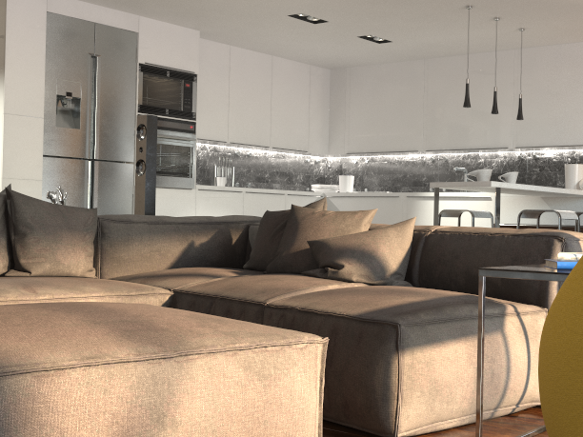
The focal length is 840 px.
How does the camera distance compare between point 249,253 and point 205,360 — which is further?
point 249,253

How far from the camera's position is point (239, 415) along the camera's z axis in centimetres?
208

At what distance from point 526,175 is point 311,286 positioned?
5898 millimetres

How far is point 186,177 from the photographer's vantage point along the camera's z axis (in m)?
8.36

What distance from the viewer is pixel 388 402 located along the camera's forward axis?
8.44 ft

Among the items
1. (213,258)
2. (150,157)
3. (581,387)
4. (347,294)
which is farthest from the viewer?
(150,157)

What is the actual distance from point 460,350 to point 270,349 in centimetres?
82

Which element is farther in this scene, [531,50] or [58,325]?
[531,50]

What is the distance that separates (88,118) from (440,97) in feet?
12.1

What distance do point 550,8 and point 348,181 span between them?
383 centimetres

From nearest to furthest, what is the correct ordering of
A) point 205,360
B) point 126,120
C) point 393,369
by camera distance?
point 205,360 → point 393,369 → point 126,120

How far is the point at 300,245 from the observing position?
3873mm

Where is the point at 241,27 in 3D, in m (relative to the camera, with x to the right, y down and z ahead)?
(-0.46, -1.82, 8.15)

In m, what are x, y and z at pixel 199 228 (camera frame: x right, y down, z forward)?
(-0.47, 0.05, 4.55)

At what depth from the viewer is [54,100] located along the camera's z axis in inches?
290

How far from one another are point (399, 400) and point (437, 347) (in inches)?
8.5

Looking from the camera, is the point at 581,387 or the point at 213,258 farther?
the point at 213,258

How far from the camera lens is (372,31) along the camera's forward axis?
8008 millimetres

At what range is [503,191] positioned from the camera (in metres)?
6.87

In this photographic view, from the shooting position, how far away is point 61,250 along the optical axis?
12.6ft

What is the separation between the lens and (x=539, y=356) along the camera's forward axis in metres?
1.24

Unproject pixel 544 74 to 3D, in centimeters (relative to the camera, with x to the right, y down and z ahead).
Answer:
(253, -146, 817)

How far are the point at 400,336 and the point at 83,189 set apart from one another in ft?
17.9
